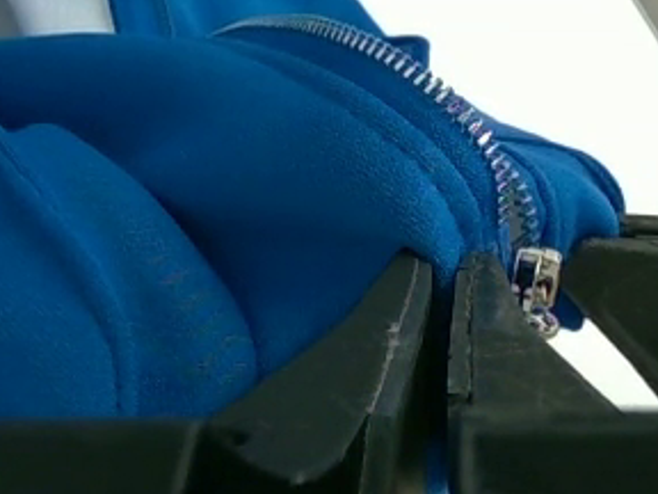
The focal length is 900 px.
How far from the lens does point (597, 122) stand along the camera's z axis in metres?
0.558

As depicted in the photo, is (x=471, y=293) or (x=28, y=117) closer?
(x=471, y=293)

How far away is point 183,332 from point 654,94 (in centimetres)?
54.9

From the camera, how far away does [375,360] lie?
0.096 meters

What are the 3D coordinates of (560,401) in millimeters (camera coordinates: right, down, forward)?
(21, 14, 81)

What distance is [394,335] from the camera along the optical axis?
0.103 meters

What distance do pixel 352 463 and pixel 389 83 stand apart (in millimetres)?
99

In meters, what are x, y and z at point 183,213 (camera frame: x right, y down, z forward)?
(-0.024, -0.006, 0.159)

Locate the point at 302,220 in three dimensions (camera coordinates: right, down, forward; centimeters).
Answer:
(-0.4, -0.4, 14.7)

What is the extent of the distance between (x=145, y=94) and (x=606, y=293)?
0.101m

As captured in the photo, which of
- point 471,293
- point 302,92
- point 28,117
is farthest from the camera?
point 28,117

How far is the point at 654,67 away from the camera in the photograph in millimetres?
641

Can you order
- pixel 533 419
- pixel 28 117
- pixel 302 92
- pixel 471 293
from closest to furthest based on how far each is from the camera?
pixel 533 419 < pixel 471 293 < pixel 302 92 < pixel 28 117

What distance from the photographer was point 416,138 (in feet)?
0.476

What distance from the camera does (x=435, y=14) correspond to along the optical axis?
50.7cm

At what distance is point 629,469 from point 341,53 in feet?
0.425

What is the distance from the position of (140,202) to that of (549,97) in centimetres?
42.6

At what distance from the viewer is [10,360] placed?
5.89 inches

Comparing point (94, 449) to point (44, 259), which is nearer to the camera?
point (94, 449)

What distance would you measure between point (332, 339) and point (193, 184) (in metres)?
0.061

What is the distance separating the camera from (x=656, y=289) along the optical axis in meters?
0.180

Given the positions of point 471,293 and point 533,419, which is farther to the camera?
point 471,293

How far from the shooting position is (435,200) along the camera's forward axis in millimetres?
140
